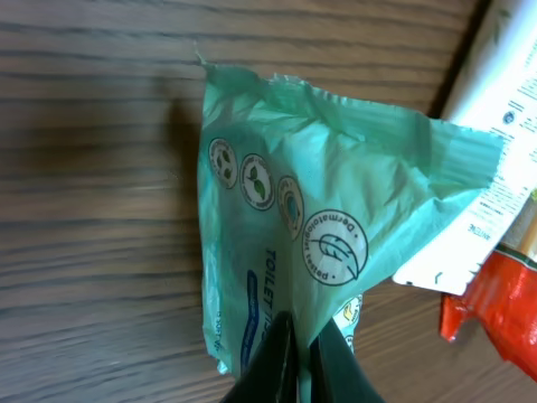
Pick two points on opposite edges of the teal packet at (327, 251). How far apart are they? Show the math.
Actual span ≈ 5.2 cm
Opposite edges: (312, 340), (355, 99)
Apparent span = √((355 - 312)² + (340 - 99)²) = 245 px
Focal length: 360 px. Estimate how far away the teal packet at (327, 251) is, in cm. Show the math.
Distance = focal length · actual span / apparent span = 360 · 5.2 / 245 = 7.6 cm
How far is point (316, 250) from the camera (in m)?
0.077
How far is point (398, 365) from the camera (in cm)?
24.0
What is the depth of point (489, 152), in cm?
6.8
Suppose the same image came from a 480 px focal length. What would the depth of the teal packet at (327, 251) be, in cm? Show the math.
Distance = focal length · actual span / apparent span = 480 · 5.2 / 245 = 10.2 cm
